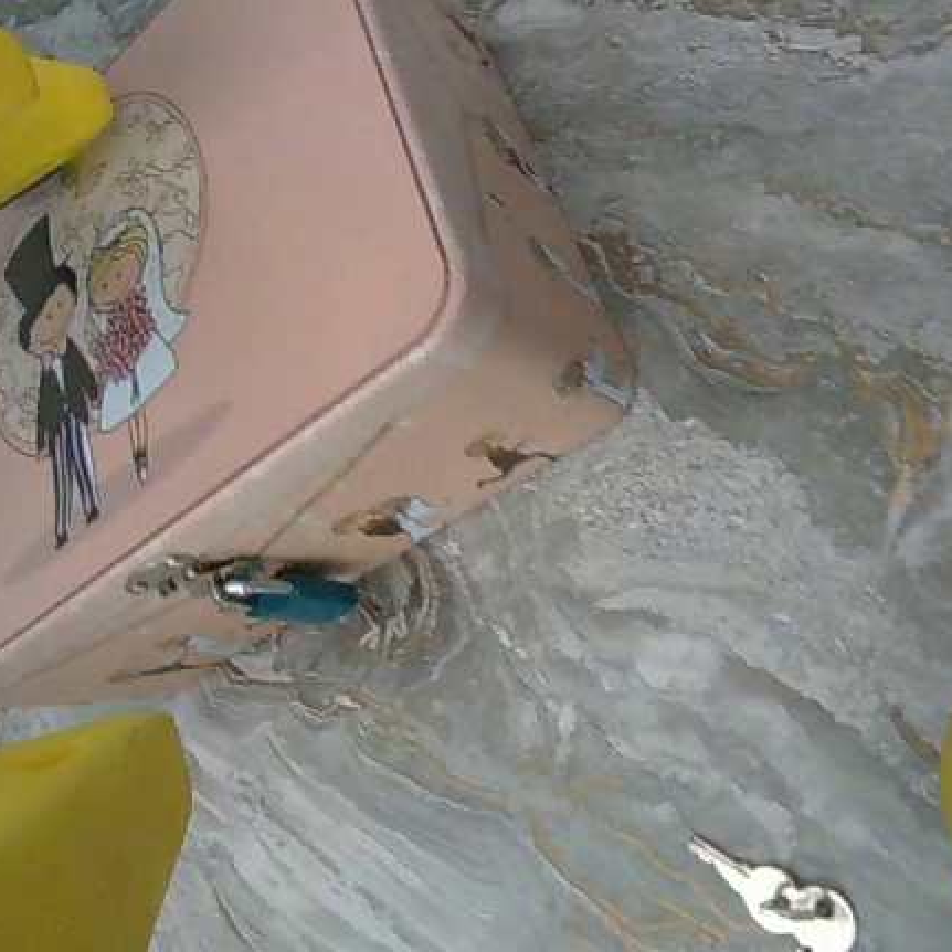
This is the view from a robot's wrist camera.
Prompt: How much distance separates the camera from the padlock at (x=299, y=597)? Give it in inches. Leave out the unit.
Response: 10.1

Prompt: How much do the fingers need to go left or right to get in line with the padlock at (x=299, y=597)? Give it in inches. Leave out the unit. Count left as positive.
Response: +3.0

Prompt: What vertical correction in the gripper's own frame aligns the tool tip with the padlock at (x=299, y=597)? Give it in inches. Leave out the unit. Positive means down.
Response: +3.3

